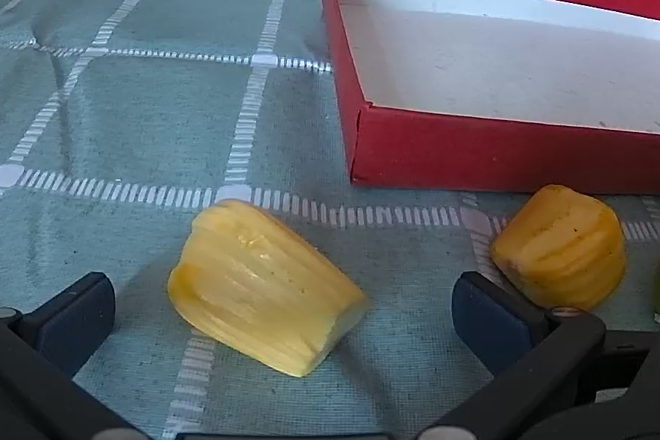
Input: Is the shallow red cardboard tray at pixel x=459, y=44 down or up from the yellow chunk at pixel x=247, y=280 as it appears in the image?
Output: up
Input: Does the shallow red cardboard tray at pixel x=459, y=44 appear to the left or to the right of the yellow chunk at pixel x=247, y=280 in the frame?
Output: right
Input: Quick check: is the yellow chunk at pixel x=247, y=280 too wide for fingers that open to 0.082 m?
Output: nope
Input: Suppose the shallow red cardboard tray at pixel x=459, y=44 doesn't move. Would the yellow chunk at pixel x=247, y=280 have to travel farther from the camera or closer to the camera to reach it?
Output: farther
